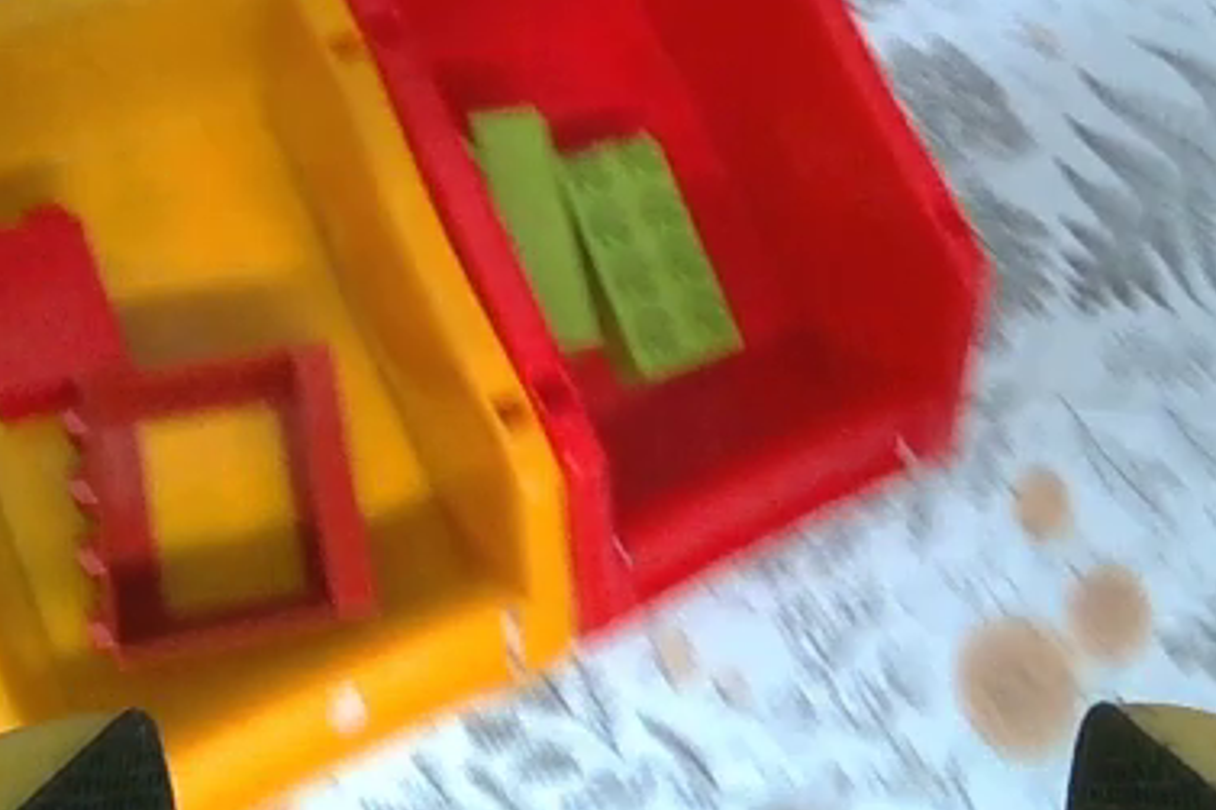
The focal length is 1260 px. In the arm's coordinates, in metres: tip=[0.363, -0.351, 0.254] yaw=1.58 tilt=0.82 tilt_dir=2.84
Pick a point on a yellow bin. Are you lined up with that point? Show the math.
Yellow bin: pixel (246, 82)
Going straight down, the gripper lands at: (338, 738)
Error right in the picture ≈ -0.030 m
Error up in the picture ≈ 0.163 m
Picture right, in the arm's axes = (cos(yaw), sin(yaw)) = (cos(1.58), sin(1.58)) = (-0.009, 1.000)
Picture up, in the arm's axes = (-sin(yaw), cos(yaw)) = (-1.000, -0.009)
Move = error right · picture right + error up · picture up = -0.030 · (-0.009, 1.000) + 0.163 · (-1.000, -0.009) = (-0.163, -0.031) m
Goal = tip + move = (0.363, -0.351) + (-0.163, -0.031) = (0.200, -0.382) m
Distance to move = √((-0.163)² + (-0.031)²) = 0.166 m
Lined up (within 0.02 m)? 0.166 ≥ 0.02, so no
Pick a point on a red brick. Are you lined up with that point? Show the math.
Red brick: pixel (30, 308)
Going straight down, the gripper lands at: (338, 738)
Error right in the picture ≈ -0.074 m
Error up in the picture ≈ 0.094 m
Picture right, in the arm's axes = (cos(yaw), sin(yaw)) = (cos(1.58), sin(1.58)) = (-0.009, 1.000)
Picture up, in the arm's axes = (-sin(yaw), cos(yaw)) = (-1.000, -0.009)
Move = error right · picture right + error up · picture up = -0.074 · (-0.009, 1.000) + 0.094 · (-1.000, -0.009) = (-0.093, -0.075) m
Goal = tip + move = (0.363, -0.351) + (-0.093, -0.075) = (0.270, -0.426) m
Distance to move = √((-0.093)² + (-0.075)²) = 0.119 m
Lined up (within 0.02 m)? 0.119 ≥ 0.02, so no
